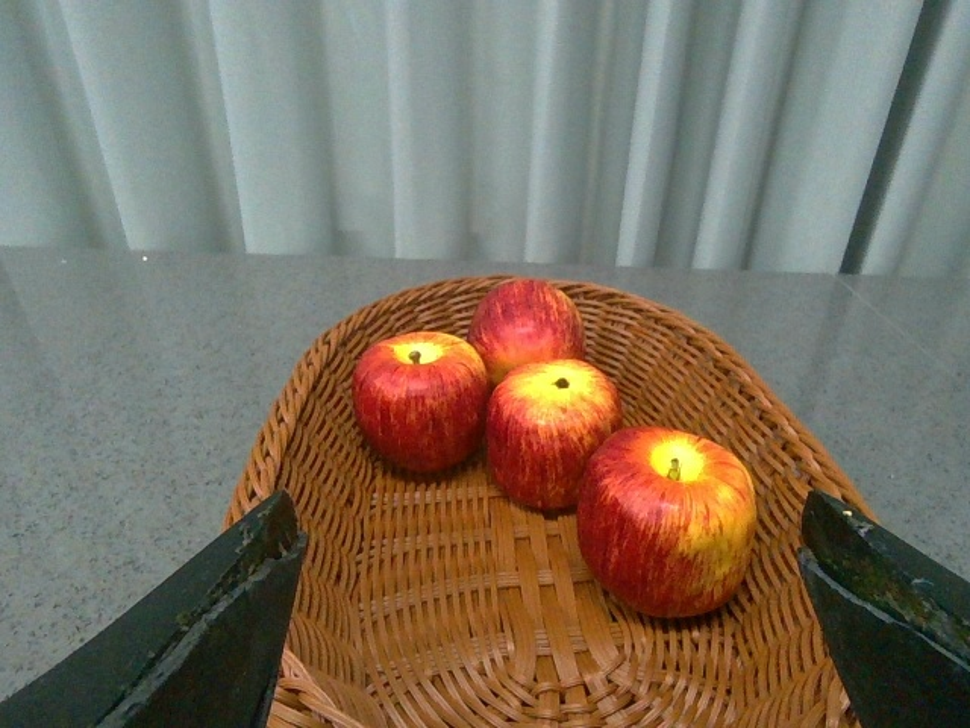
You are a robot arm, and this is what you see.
Prompt: The apple basket near 452,607, relative to the gripper: left side or right side?
Response: Confirmed: left.

Prompt: Tell me how much farther the gripper must advance to line up with the apple basket near 452,607.
Response: 90 mm forward.

